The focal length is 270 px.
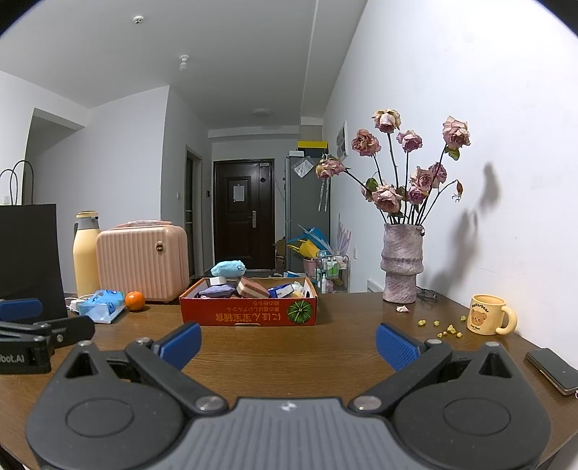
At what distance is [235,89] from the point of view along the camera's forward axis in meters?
2.966

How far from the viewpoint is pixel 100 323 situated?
57.7 centimetres

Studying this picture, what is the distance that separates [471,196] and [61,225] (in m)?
4.322

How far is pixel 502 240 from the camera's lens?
1.780ft

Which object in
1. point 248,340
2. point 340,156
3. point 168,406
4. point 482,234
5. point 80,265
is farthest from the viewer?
point 340,156

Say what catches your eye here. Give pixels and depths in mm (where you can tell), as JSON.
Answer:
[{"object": "blue plush toy", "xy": [228, 268], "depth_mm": 664}, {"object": "phone", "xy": [553, 371]}, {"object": "striped sponge", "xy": [252, 287], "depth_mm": 638}, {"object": "red cardboard box", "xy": [249, 313], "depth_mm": 621}, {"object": "blue tissue pack", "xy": [100, 306], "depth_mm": 572}]

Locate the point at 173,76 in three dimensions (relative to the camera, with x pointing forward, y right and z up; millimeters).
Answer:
(2378, -1364, 2162)

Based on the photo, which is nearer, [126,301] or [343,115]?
[126,301]

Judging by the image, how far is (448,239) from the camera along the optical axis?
2.701 ft

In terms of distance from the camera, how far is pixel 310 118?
148.17 inches

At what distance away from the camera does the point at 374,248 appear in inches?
66.96

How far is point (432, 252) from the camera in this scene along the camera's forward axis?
0.939 meters

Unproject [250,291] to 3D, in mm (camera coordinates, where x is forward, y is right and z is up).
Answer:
(635, -93, -72)

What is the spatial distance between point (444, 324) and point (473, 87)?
2.305ft

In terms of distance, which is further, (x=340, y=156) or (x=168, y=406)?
(x=340, y=156)

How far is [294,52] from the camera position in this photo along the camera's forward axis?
2125 millimetres

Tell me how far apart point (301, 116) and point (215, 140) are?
1903 millimetres

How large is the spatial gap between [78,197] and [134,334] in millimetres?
3439
